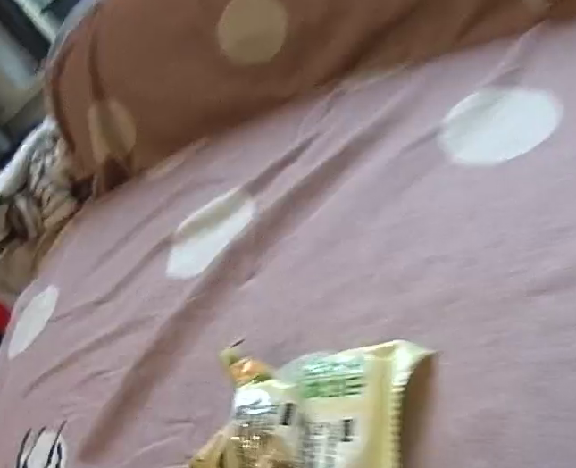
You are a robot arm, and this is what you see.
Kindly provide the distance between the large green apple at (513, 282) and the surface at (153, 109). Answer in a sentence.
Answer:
This photo doesn't show any large green apple.
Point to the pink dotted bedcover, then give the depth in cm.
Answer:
(571, 413), 15.4 centimetres
